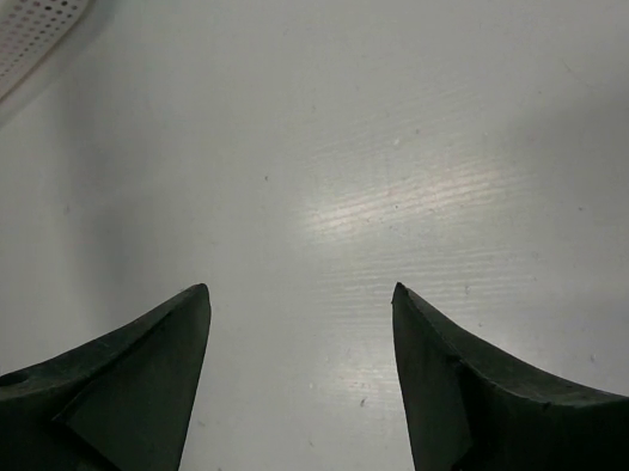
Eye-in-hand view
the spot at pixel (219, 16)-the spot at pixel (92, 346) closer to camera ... the spot at pixel (92, 346)
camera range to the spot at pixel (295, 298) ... 35.5 cm
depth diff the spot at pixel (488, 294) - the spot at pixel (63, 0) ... -17.5 cm
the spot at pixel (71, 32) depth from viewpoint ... 50.6 cm
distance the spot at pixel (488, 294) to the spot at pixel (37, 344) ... 52.6 cm
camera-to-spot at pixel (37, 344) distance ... 55.8 cm
